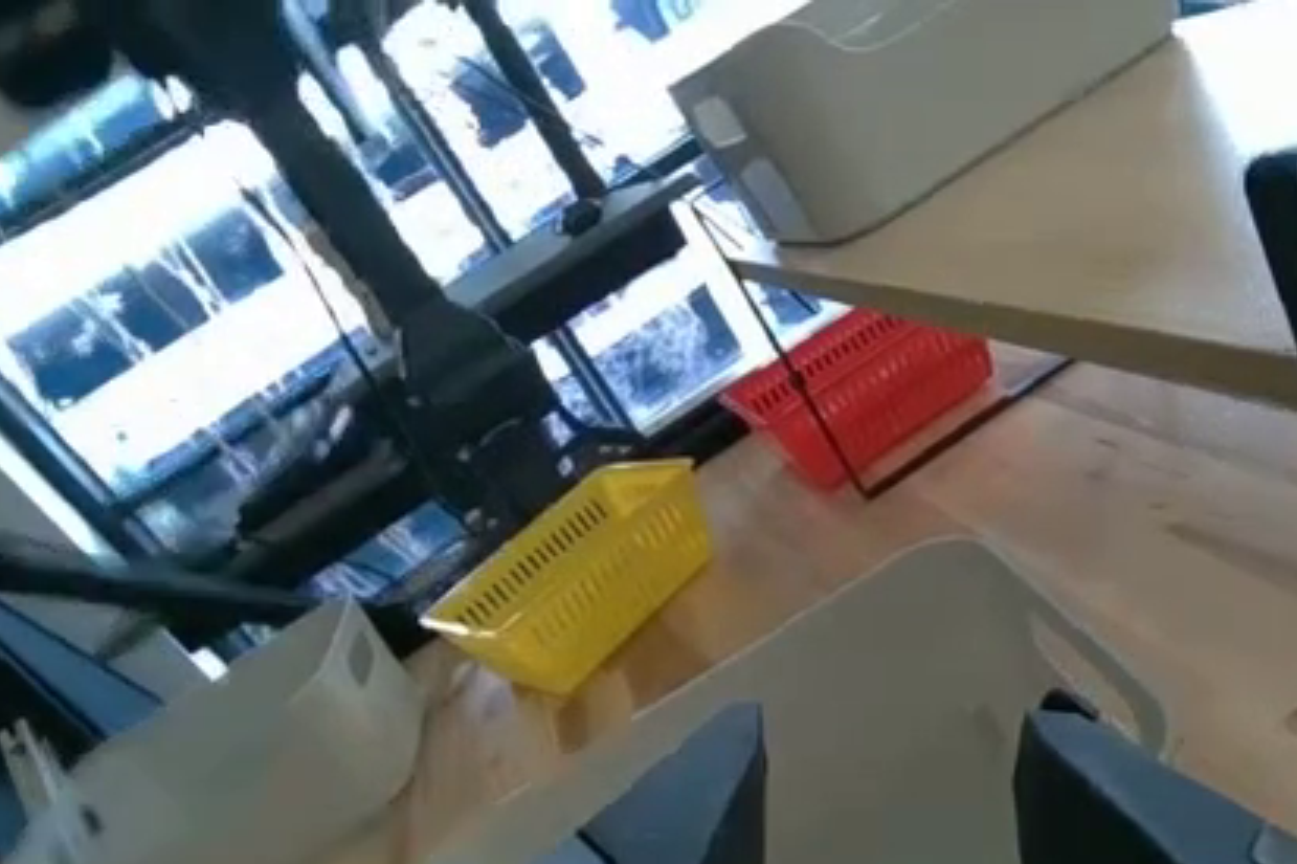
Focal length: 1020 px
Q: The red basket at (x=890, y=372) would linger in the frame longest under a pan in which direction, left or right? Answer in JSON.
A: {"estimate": "right"}
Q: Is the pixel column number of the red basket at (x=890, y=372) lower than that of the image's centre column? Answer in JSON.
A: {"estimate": "no"}
